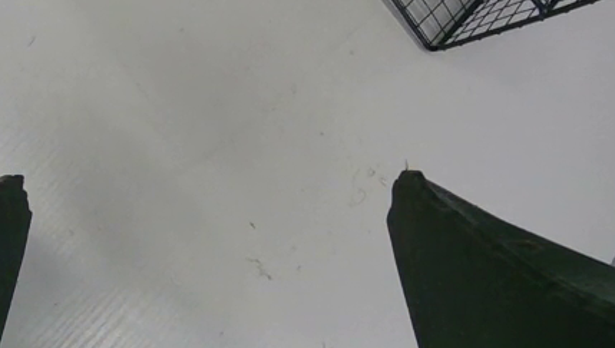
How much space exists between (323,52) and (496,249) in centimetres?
29.5

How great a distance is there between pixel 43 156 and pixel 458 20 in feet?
0.933

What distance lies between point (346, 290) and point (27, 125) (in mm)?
201

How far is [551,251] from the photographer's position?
4.05 inches

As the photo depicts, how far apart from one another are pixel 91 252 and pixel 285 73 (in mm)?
153

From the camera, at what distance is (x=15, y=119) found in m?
0.293

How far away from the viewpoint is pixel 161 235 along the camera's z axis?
0.324 meters

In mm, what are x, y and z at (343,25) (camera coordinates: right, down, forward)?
(22, -94, 392)

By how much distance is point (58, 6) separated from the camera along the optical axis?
1.009ft

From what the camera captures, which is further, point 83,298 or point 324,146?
point 324,146

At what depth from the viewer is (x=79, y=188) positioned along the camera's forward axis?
30.5cm

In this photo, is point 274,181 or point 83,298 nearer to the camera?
point 83,298

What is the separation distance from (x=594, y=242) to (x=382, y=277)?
17.7 centimetres

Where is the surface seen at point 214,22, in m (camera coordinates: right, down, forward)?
(-0.054, -0.088, 0.350)

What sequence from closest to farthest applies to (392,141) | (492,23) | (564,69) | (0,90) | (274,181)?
(0,90) < (274,181) < (392,141) < (492,23) < (564,69)

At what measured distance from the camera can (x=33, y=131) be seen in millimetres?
297

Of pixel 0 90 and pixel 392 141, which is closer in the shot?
pixel 0 90

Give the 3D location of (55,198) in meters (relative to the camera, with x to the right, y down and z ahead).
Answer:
(-0.127, 0.013, 0.299)

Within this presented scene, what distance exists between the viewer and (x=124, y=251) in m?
0.314

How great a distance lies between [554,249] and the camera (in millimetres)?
101

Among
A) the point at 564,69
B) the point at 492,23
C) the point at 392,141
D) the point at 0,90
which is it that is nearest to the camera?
the point at 0,90

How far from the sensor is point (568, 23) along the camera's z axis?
486mm
